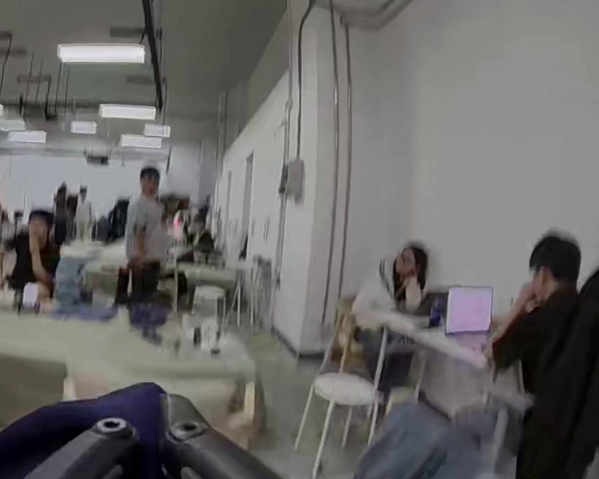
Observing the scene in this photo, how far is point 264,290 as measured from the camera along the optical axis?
466.2cm

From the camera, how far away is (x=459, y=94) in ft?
8.39

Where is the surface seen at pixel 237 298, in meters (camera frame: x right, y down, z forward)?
(-0.811, 0.790, 5.328)

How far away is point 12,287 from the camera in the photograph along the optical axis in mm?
2414

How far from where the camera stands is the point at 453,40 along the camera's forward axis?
253.3 centimetres

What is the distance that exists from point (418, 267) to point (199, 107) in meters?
5.93

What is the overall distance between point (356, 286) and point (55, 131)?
19.581 ft

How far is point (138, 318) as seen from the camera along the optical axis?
2.43 meters

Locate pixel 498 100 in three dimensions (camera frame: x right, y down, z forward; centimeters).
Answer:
(124.3, -77.4, 220.9)

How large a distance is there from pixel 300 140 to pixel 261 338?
205.2cm

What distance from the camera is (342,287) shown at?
3588 mm

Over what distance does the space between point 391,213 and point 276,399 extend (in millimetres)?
1760

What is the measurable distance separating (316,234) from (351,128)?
0.99 metres

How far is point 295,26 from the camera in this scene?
385.5 cm

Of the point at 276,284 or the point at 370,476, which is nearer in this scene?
the point at 370,476

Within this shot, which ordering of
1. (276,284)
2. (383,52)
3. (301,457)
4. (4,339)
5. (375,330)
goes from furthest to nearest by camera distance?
(276,284) → (383,52) → (375,330) → (301,457) → (4,339)

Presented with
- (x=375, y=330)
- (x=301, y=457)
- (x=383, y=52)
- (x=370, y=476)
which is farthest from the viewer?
(x=383, y=52)

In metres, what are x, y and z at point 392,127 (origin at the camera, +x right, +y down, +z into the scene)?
(0.837, -0.931, 3.412)

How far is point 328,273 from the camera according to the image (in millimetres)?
3589

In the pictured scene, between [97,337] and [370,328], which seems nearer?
[97,337]

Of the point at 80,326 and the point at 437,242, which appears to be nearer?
the point at 80,326

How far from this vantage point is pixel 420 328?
199.8 centimetres

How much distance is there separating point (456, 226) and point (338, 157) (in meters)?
1.33
